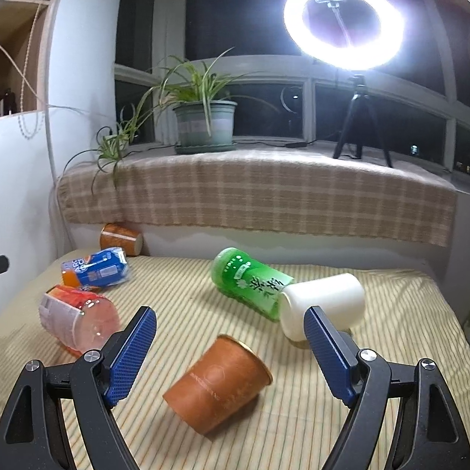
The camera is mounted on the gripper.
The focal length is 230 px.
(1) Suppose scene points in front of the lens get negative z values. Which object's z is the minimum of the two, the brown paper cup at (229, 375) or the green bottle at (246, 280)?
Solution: the green bottle
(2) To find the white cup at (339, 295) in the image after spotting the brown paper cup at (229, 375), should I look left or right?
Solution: right
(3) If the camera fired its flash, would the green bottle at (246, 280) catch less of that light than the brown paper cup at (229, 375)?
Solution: yes
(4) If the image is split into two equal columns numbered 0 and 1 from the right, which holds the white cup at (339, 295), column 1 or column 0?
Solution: column 0
